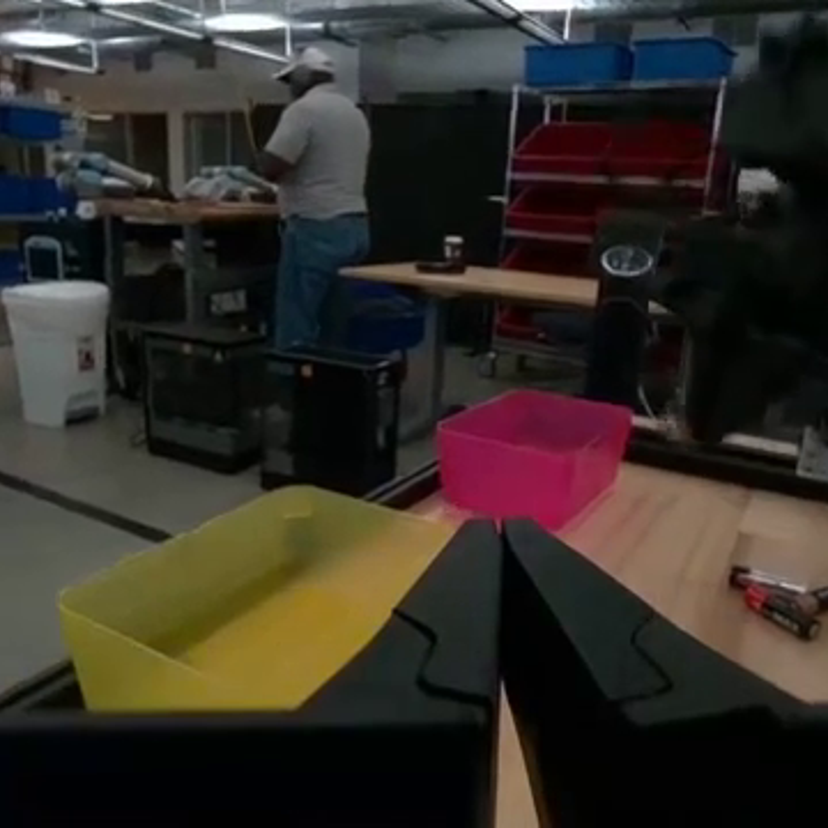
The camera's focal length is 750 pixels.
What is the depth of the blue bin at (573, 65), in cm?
375.7
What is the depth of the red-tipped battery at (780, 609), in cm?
45.3
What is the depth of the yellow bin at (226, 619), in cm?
40.1
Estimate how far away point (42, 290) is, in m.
3.251
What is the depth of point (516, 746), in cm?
35.6
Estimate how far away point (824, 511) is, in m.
0.665
